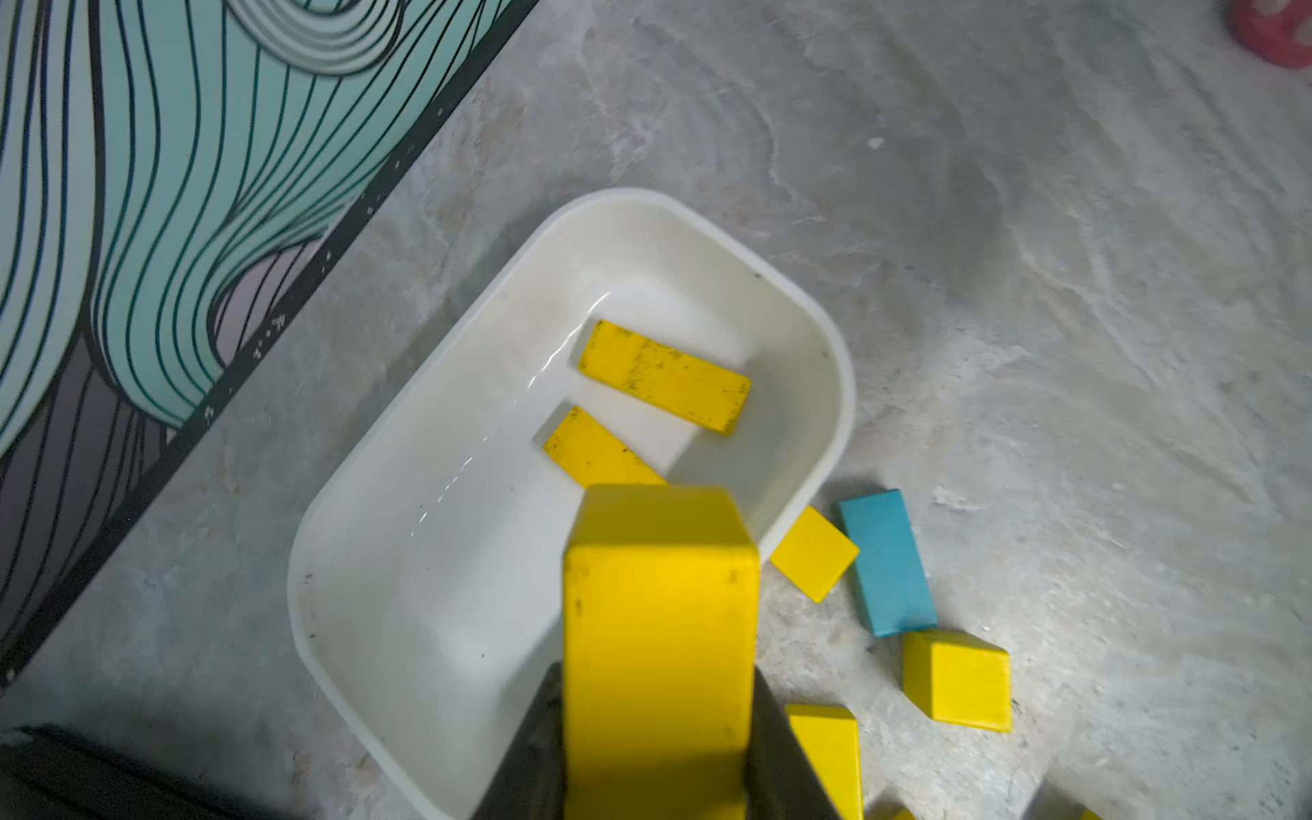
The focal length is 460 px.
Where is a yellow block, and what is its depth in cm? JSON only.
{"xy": [699, 391], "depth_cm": 23.9}
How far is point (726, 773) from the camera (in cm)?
7.0
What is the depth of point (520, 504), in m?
0.255
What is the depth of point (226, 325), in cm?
31.3
